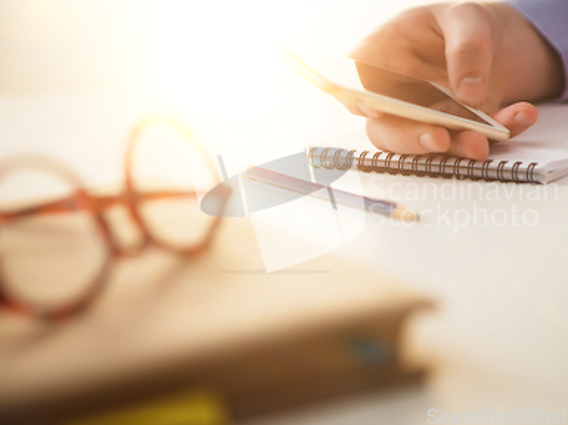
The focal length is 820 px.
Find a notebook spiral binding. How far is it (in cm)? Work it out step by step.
Pixel: (422, 166)
Opposite edges: (307, 157), (531, 171)
Size in pixels = √((531 - 307)² + (171 - 157)²) = 224 px
Actual size ≈ 12.9 cm
Distance = focal length · actual size / size in pixels = 820 · 12.9 / 224 = 47.2 cm
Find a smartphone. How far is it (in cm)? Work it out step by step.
Pixel: (400, 105)
Opposite edges: (282, 58), (509, 135)
Size in pixels = √((509 - 282)² + (135 - 58)²) = 240 px
Actual size ≈ 12.6 cm
Distance = focal length · actual size / size in pixels = 820 · 12.6 / 240 = 43.0 cm
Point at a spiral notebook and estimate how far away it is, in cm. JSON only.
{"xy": [503, 161], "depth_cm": 44.2}
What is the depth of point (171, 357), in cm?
26.8
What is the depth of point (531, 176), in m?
0.429
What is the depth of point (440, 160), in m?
0.465
